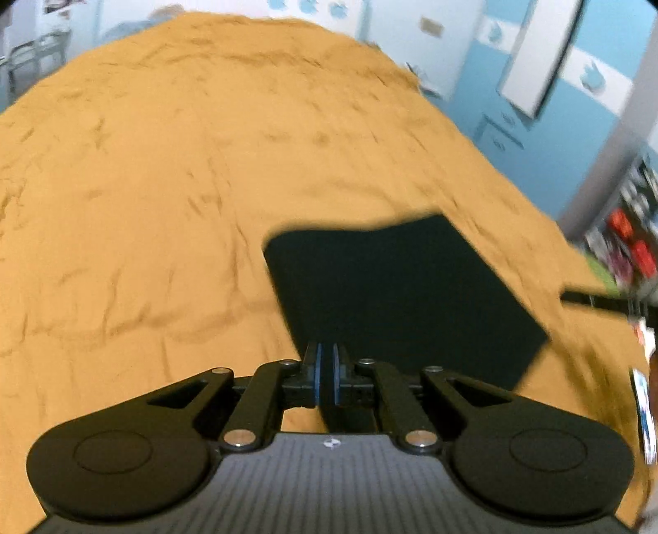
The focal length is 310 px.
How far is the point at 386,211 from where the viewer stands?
418 mm

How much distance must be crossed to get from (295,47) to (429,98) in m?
0.814

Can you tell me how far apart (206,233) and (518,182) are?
5.468 ft

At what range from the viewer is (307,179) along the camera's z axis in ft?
1.434

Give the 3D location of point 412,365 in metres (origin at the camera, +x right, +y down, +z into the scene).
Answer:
(0.065, 0.076, 0.226)

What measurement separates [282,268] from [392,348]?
0.124 metres

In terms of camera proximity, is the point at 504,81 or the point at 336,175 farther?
the point at 504,81

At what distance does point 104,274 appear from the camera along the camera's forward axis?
0.260m

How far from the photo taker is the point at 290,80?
2.667 feet

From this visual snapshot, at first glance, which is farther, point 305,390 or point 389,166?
point 389,166

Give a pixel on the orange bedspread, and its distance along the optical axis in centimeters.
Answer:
[163,205], 34.8 centimeters

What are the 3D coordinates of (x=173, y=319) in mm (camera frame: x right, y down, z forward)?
(-137, 45, 245)

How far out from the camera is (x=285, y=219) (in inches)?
14.52

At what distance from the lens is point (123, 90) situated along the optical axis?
627 millimetres

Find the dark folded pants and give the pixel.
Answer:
[404, 297]

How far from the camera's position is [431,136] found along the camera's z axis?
70.3 cm

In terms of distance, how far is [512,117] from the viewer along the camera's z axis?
4.578 feet

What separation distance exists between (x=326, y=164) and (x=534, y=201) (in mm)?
1379

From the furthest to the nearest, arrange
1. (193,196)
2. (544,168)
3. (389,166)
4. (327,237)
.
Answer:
(544,168)
(389,166)
(193,196)
(327,237)
